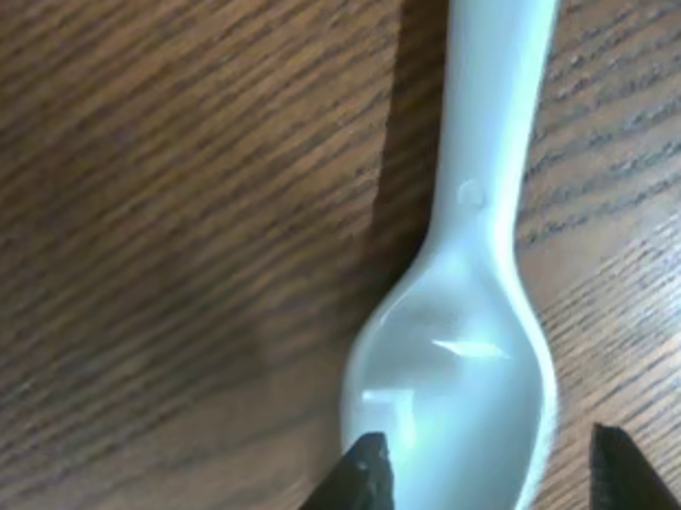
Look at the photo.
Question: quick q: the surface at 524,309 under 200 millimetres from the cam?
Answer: yes

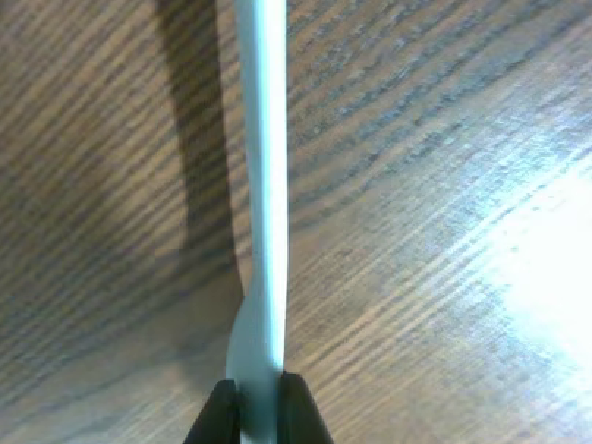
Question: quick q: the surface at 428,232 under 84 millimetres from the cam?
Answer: no

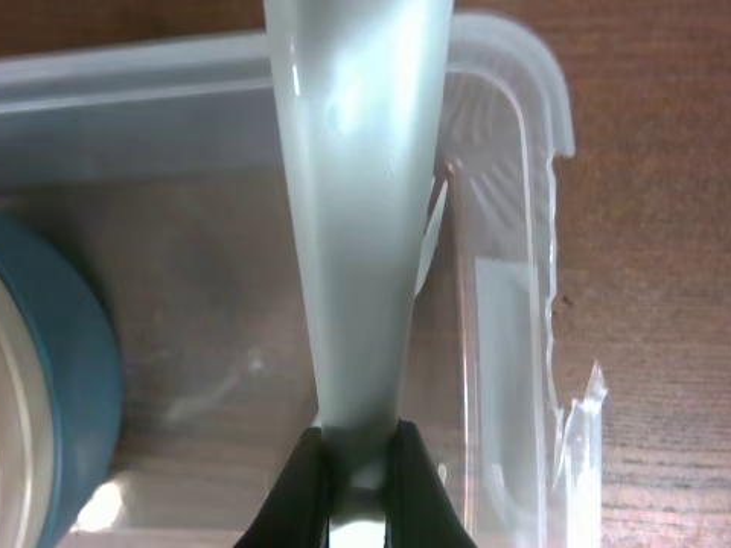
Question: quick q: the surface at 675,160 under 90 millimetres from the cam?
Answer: no

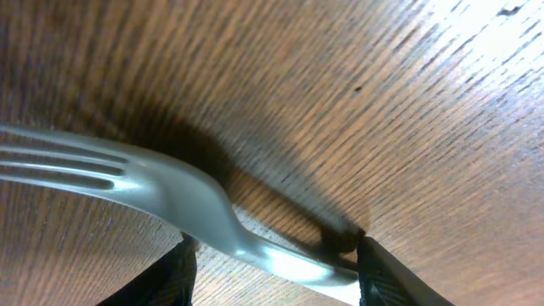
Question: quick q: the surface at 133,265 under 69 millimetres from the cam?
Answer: no

